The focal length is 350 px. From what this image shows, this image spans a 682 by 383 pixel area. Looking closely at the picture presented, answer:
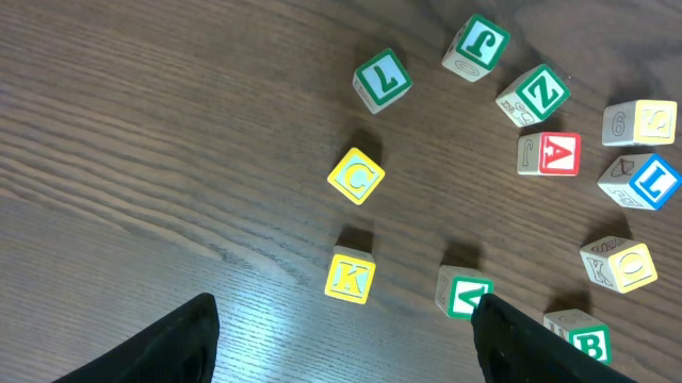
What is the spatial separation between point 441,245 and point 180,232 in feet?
0.667

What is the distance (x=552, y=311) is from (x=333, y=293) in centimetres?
18.2

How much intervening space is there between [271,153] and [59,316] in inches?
8.16

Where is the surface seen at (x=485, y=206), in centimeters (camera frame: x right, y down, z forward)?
(11.2, 1.2, 27.3)

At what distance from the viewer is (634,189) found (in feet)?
0.807

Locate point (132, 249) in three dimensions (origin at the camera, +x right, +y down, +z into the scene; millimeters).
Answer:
(-163, 44, 265)

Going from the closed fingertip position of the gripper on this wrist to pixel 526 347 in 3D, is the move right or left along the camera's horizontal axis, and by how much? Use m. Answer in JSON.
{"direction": "right", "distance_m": 0.038}

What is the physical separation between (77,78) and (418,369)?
1.142ft

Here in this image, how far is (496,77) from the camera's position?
0.270 metres

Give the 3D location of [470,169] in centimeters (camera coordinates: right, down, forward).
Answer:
(9.9, -1.8, 27.2)

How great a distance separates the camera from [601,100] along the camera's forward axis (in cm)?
27.3

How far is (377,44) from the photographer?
0.266m

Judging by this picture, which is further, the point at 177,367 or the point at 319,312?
the point at 319,312

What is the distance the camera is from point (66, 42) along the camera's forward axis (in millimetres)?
258

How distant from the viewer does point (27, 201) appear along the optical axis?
26.1 centimetres

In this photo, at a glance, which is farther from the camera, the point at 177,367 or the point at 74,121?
the point at 74,121

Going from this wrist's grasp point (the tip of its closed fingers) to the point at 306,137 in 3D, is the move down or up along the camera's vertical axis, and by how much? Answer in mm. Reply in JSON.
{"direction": "up", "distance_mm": 75}

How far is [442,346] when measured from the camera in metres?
0.276

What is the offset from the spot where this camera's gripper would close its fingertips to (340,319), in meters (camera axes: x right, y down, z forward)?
(-0.002, 0.067, 0.177)

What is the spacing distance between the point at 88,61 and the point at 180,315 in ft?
0.886

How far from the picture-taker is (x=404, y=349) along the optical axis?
0.275 m

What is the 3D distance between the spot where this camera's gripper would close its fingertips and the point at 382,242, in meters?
0.179

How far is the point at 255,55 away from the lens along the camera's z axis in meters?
0.263

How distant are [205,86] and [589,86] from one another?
301 mm
